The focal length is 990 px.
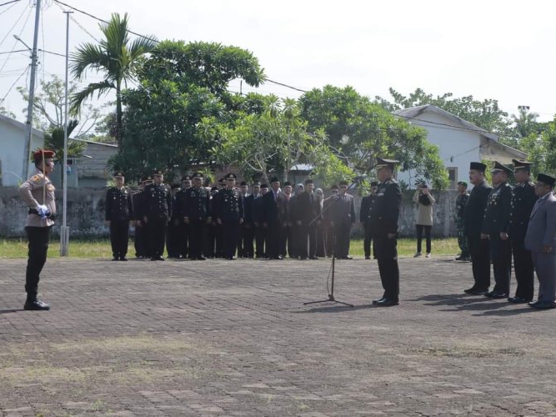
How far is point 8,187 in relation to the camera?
3493 cm

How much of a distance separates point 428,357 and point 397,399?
194cm

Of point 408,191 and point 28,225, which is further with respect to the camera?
point 408,191

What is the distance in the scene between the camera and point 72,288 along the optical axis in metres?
15.6

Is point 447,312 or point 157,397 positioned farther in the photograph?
point 447,312

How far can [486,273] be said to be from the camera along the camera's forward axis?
1533 centimetres

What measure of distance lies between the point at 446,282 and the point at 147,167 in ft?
66.8

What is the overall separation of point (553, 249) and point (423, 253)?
1532 centimetres

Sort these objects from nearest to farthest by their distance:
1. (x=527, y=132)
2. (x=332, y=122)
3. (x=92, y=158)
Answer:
(x=332, y=122) < (x=92, y=158) < (x=527, y=132)

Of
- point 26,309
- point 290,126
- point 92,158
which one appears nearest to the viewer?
point 26,309

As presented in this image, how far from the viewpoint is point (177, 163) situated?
36521 mm

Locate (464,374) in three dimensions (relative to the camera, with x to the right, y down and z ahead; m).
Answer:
(1.53, 1.37, 8.12)

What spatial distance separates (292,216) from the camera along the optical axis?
81.5 ft

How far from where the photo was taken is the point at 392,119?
36384 millimetres

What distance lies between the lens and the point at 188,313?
12.3 m

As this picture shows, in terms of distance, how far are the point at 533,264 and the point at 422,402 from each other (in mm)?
7151

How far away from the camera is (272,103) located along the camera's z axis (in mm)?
32064

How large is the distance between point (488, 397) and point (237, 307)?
20.0 ft

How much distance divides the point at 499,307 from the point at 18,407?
27.2 feet

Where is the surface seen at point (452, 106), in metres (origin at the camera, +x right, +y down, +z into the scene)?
(13.72, -8.04, 77.86)

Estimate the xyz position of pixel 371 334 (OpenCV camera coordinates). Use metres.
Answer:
(0.99, 1.33, 10.48)

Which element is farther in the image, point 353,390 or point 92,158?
point 92,158

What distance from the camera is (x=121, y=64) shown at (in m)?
36.1
